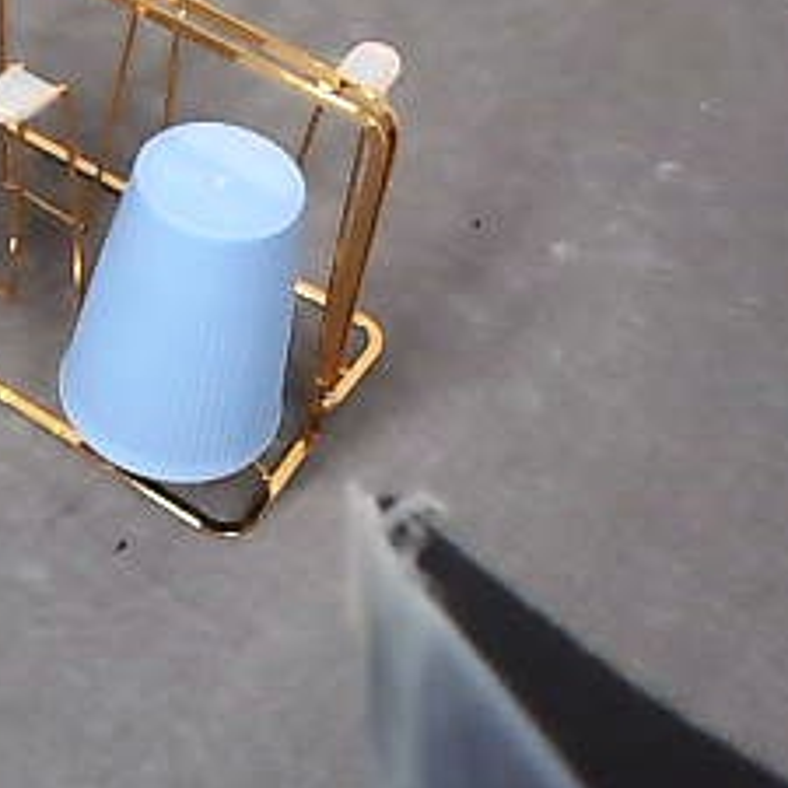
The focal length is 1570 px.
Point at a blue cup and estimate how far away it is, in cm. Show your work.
Position in the image: (173, 376)
Edge pixels: (161, 477), (203, 122)
Size in the image = √((203 − 161)² + (477 − 122)²) = 357 px
Physical size ≈ 12.5 cm
Distance = focal length × physical size / size in the image = 1570 × 12.5 / 357 = 55.0 cm
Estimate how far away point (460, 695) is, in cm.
10.3
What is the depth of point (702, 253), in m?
0.708
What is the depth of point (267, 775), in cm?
52.2
